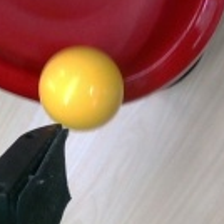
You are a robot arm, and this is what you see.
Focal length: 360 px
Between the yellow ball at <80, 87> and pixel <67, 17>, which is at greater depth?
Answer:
Pixel <67, 17>.
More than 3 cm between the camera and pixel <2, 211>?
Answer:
Yes.
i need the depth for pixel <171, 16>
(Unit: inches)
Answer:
Roughly 6.2 in.
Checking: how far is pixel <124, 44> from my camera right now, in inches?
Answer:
Roughly 6.4 in.
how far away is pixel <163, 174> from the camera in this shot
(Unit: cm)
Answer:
Roughly 47.9 cm.
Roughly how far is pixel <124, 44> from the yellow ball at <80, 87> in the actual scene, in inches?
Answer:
Roughly 1.8 in.
